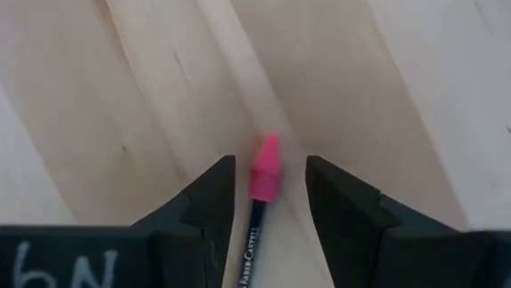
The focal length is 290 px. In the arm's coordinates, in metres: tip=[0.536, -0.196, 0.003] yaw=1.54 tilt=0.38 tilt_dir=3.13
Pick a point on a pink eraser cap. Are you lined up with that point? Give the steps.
Pink eraser cap: at (266, 168)
Going straight down, the gripper lands at: (268, 176)
Error right in the image ≈ 0.000 m
Error up in the image ≈ 0.003 m
Image right, in the arm's axes = (cos(yaw), sin(yaw)) = (cos(1.54), sin(1.54)) = (0.031, 1.000)
Image up, in the arm's axes = (-sin(yaw), cos(yaw)) = (-1.000, 0.031)
Move = error right * image right + error up * image up = 0.000 * (0.031, 1.000) + 0.003 * (-1.000, 0.031) = (-0.003, 0.000) m
Goal = tip + move = (0.536, -0.196) + (-0.003, 0.000) = (0.533, -0.196) m
Length of the move = sqrt((-0.003)^2 + 0.000^2) = 0.003 m
Lined up (within 0.02 m)? 0.003 < 0.02, so yes
